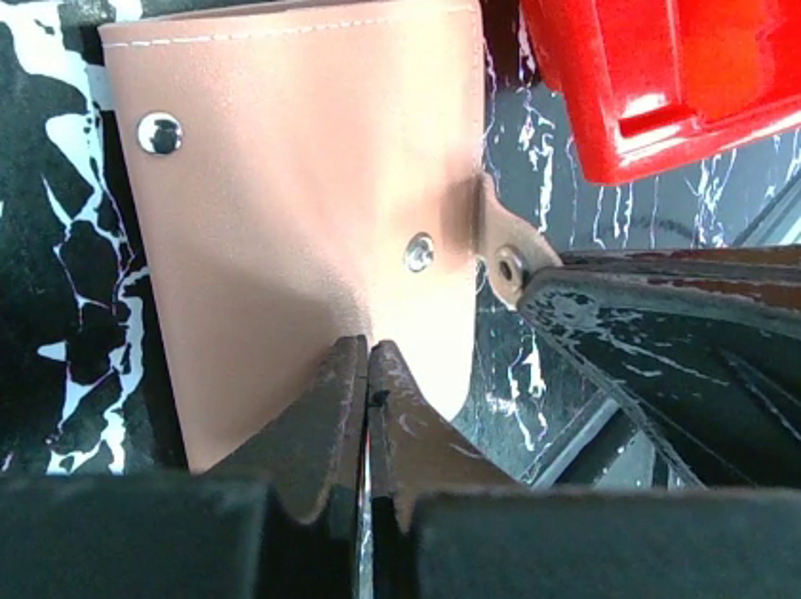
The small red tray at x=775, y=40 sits 13.6 cm from the gripper's fingertips.
